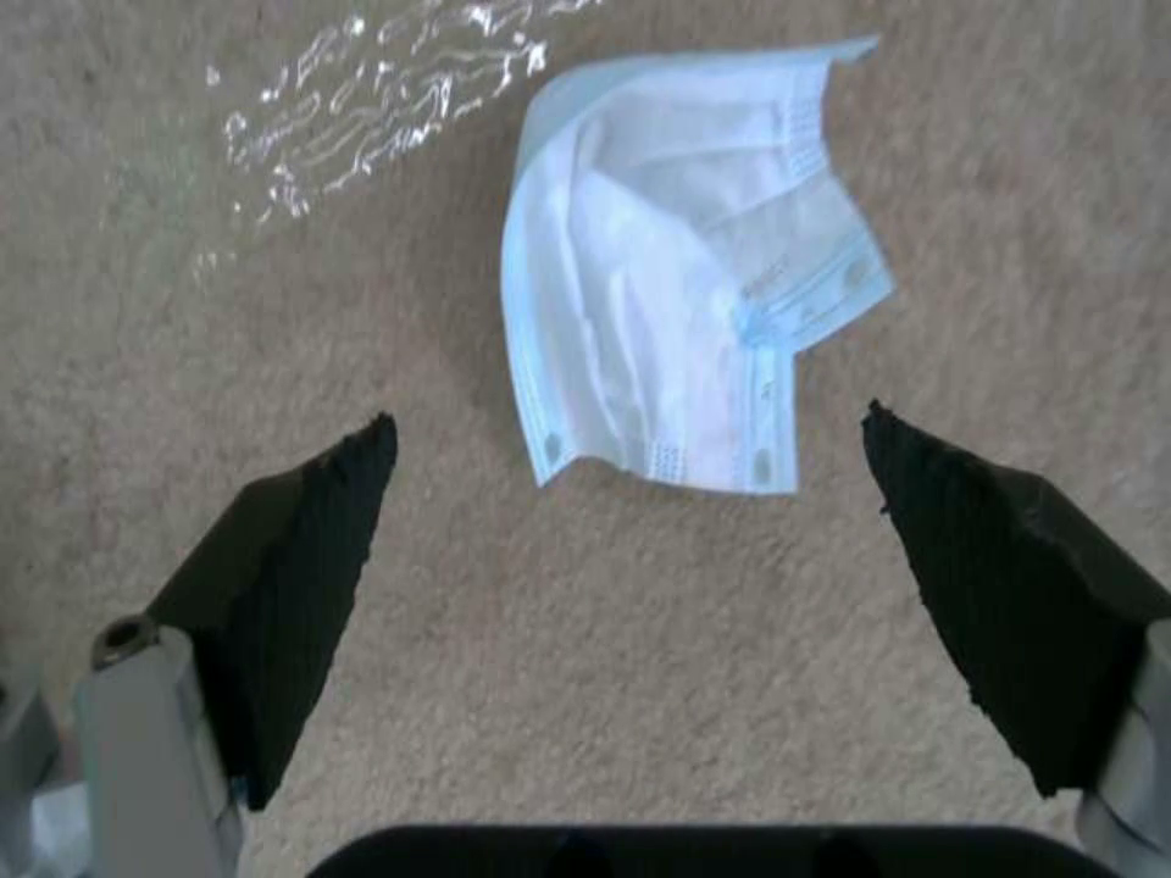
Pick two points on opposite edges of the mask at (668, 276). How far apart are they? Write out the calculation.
True span: about 10.8 cm
Edges: (500, 288), (884, 261)
Span in the image = sqrt((884 - 500)^2 + (288 - 261)^2) = 385 px
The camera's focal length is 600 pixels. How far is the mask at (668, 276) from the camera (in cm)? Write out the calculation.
Distance from the camera = focal length * true span / span in the image = 600 * 10.8 / 385 = 16.8 cm
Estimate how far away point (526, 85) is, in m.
0.185
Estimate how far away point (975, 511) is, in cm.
9.3
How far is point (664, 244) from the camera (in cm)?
16.1
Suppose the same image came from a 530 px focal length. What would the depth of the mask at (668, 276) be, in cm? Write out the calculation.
Distance from the camera = focal length * true span / span in the image = 530 * 10.8 / 385 = 14.9 cm
